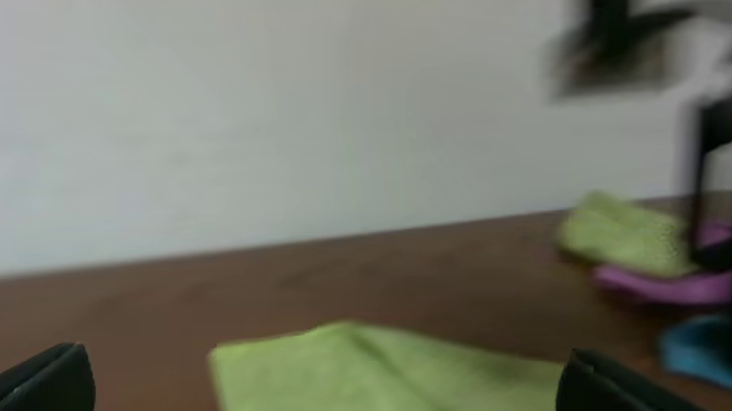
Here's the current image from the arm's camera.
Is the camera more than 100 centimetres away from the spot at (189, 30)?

No.

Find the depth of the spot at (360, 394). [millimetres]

417 millimetres.

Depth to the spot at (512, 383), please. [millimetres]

443 millimetres.

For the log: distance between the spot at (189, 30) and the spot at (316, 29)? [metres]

0.158 metres.

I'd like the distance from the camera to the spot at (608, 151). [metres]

0.893 metres.

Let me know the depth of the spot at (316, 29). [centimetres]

64.0 centimetres.

